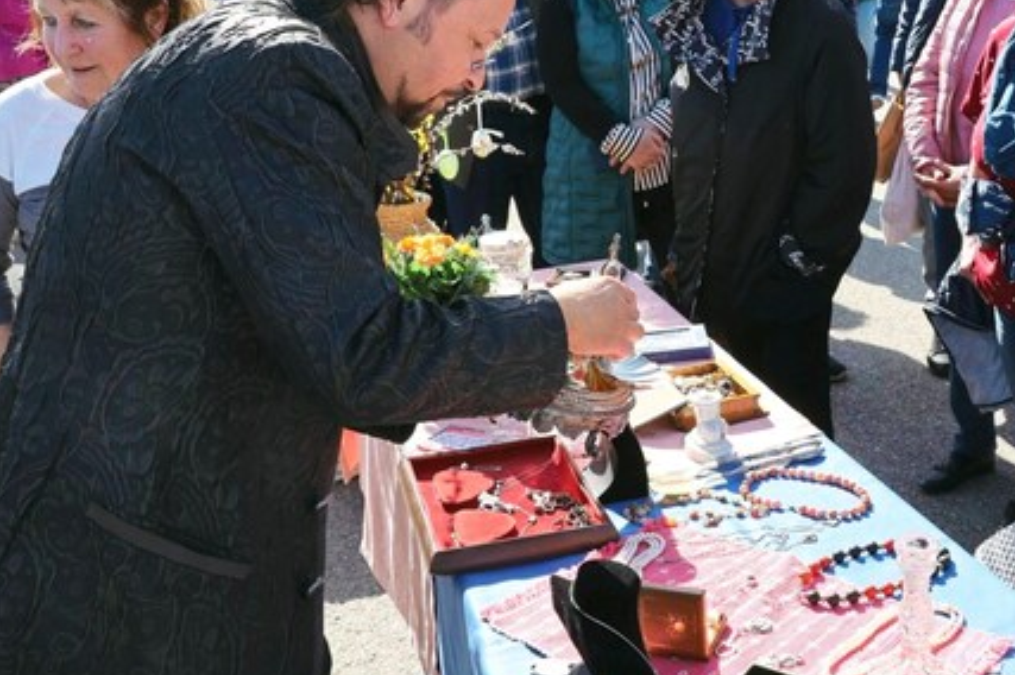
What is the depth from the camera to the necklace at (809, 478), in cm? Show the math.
Opposite edges: (738, 489), (873, 500)
Physical size across the view ≈ 24.7 cm
Apparent size = sqrt((873 - 738)^2 + (500 - 489)^2) = 135 px
Focal length ≈ 1190 px
Depth = focal length * physical size / apparent size = 1190 * 24.7 / 135 = 217.7 cm
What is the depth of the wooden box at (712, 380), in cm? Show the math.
Opposite edges: (672, 411), (764, 411)
Physical size across the view ≈ 19.4 cm
Apparent size = 764 - 672 = 92 px
Depth = focal length * physical size / apparent size = 1190 * 19.4 / 92 = 250.9 cm
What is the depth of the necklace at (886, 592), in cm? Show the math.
Opposite edges: (800, 588), (952, 557)
Physical size across the view ≈ 24.5 cm
Apparent size = sqrt((952 - 800)^2 + (588 - 557)^2) = 155 px
Depth = focal length * physical size / apparent size = 1190 * 24.5 / 155 = 188.1 cm
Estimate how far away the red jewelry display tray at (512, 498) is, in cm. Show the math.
Opposite edges: (428, 563), (616, 528)
Physical size across the view ≈ 34.1 cm
Apparent size = sqrt((616 - 428)^2 + (563 - 528)^2) = 191 px
Depth = focal length * physical size / apparent size = 1190 * 34.1 / 191 = 212.5 cm
